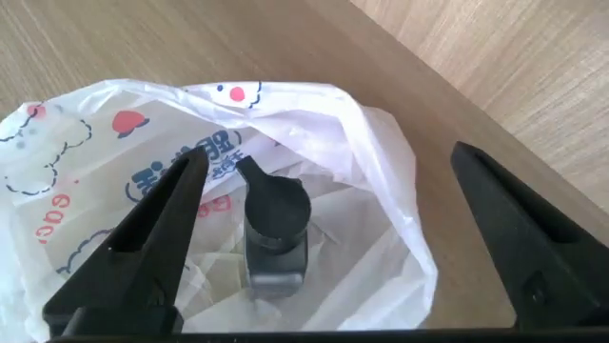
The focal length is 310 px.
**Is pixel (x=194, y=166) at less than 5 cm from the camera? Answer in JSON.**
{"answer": false}

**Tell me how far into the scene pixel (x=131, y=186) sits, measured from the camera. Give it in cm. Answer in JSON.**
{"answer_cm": 26.5}

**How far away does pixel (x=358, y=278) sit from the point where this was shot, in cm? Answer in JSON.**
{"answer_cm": 23.1}

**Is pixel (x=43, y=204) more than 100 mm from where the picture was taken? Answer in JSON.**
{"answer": true}

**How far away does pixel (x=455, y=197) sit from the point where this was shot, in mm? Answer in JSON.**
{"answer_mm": 320}

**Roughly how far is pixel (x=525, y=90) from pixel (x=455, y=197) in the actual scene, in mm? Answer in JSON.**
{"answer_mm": 134}

